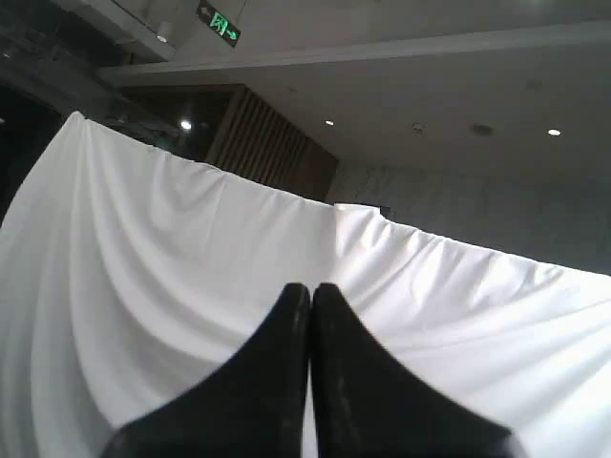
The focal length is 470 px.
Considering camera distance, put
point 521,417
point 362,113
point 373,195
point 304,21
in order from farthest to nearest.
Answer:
point 373,195 > point 362,113 > point 304,21 > point 521,417

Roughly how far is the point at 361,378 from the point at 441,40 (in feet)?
9.172

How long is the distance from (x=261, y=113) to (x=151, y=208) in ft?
9.386

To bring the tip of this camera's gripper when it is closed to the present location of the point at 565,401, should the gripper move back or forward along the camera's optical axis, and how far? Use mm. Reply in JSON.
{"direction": "forward", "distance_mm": 902}

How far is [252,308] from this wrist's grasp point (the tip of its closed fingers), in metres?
1.452

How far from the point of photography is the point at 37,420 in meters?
1.576

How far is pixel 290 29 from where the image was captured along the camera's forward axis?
10.936ft

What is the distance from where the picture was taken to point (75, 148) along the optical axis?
6.007ft

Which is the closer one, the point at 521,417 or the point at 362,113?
the point at 521,417

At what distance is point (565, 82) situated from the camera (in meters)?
2.524

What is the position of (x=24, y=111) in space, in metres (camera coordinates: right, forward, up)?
(-2.188, 3.705, 0.769)

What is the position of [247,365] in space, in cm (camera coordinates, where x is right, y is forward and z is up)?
(-0.9, 7.6, -2.5)

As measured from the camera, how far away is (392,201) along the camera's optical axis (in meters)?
4.480

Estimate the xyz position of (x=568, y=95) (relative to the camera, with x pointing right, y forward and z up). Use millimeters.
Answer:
(1452, 2619, 628)

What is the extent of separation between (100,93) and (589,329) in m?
3.986

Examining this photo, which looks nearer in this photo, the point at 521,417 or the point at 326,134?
the point at 521,417

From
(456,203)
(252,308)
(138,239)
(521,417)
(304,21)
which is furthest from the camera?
(456,203)

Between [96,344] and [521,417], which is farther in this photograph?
[96,344]

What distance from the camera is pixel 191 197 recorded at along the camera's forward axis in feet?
5.554

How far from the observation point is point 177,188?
1734mm

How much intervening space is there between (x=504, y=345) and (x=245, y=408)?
1194 mm

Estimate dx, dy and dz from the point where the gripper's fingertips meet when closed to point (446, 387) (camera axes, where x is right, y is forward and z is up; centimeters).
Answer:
(34.2, 103.2, -40.0)

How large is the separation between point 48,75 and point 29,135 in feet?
1.655

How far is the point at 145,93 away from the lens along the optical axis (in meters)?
4.549

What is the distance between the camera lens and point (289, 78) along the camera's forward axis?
11.777ft

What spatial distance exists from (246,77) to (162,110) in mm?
1103

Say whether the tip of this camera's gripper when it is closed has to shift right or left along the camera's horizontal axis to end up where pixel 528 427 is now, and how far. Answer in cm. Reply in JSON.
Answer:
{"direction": "right", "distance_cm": 48.9}
